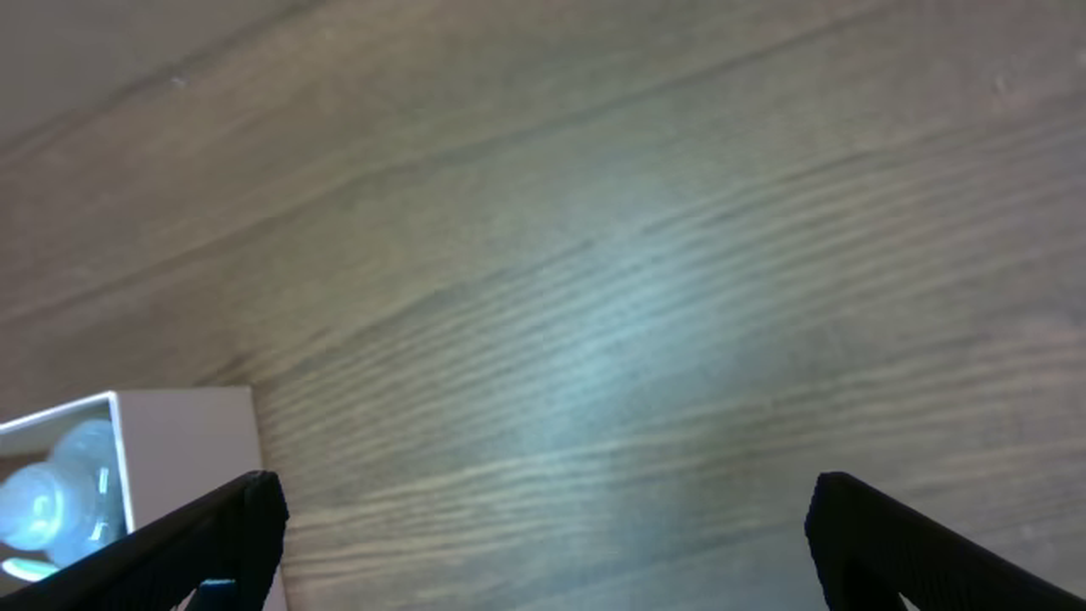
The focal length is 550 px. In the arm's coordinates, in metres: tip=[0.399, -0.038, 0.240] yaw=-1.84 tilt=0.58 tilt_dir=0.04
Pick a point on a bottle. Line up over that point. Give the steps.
Bottle: pixel (61, 506)
Where the gripper would land: (621, 409)
Offset right in the picture ~ -0.270 m
Offset up in the picture ~ -0.044 m
Picture right, in the arm's axes = (cos(yaw), sin(yaw)) = (cos(-1.84), sin(-1.84)) = (-0.266, -0.964)
Picture up, in the arm's axes = (-sin(yaw), cos(yaw)) = (0.964, -0.266)
Move = offset right * picture right + offset up * picture up = -0.270 * (-0.266, -0.964) + (-0.044) * (0.964, -0.266) = (0.029, 0.272) m
Goal = tip + move = (0.399, -0.038) + (0.029, 0.272) = (0.428, 0.234) m
Distance to move = sqrt(0.029**2 + 0.272**2) = 0.274 m
Lined up to begin with (within 0.02 m)? 0.274 >= 0.02, so no
